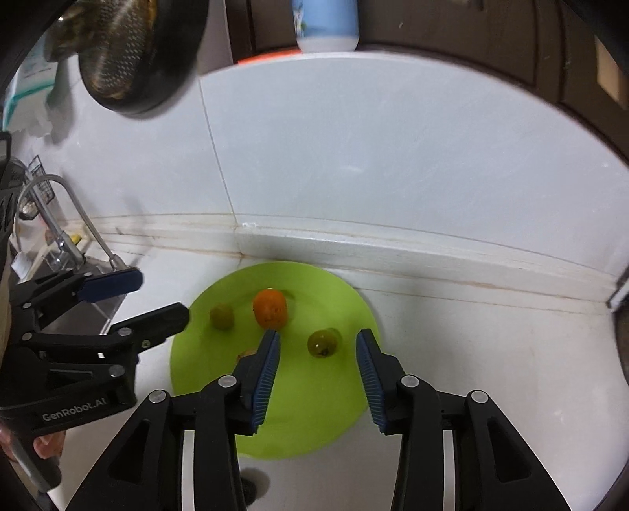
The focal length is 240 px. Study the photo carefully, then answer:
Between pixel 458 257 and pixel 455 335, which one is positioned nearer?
pixel 455 335

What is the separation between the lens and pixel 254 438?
0.169m

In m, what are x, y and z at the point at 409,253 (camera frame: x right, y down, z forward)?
(0.107, -0.019, 0.270)

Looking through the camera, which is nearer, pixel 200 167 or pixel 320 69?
pixel 320 69

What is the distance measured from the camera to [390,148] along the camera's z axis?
19.9cm

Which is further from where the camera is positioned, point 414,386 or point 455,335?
point 455,335

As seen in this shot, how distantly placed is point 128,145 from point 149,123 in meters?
0.068

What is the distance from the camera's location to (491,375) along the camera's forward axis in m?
0.197

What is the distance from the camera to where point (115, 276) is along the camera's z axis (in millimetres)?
132

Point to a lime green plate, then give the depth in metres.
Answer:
(337, 397), 0.193 metres

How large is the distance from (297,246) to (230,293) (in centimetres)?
10.1

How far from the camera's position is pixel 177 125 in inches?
8.29

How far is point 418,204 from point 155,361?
0.351 meters

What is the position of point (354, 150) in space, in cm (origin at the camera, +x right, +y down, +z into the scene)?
(3.4, -11.3, 20.9)

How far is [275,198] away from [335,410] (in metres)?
0.232

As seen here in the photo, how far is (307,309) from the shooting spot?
0.264 m

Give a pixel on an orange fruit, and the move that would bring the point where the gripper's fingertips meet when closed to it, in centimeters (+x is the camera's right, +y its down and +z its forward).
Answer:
(269, 308), offset (-4.8, 0.1, 10.1)

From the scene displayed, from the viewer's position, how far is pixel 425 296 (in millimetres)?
274

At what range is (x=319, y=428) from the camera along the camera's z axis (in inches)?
6.82
